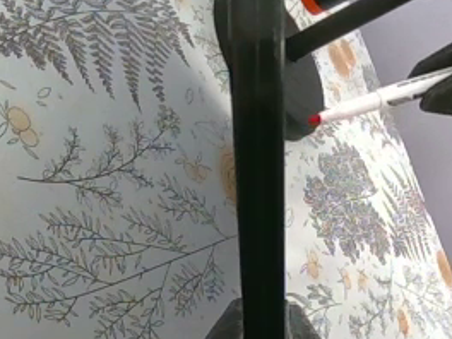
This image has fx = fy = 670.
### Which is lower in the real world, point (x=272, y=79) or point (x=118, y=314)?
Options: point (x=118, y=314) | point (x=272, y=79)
point (x=118, y=314)

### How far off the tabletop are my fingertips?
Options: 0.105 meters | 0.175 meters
0.105 meters

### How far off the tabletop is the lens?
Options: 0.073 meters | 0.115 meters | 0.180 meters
0.180 meters

